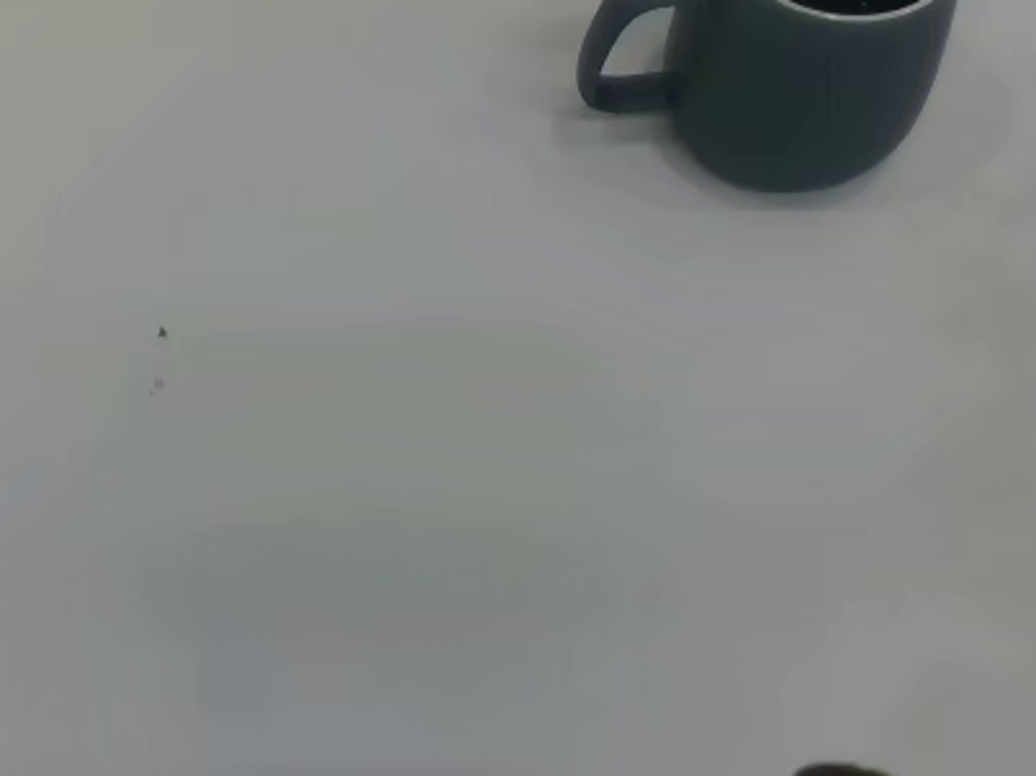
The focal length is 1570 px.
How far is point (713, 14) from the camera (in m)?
0.524
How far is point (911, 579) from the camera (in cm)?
50.5
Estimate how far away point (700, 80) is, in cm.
54.9
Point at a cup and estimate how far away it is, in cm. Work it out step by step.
Position in the image: (823, 50)
Opposite edges: (584, 37), (947, 37)
Size in the image = 947 - 584 = 363 px
Real size ≈ 11.9 cm
Depth = focal length × real size / size in the image = 1570 × 11.9 / 363 = 51.5 cm
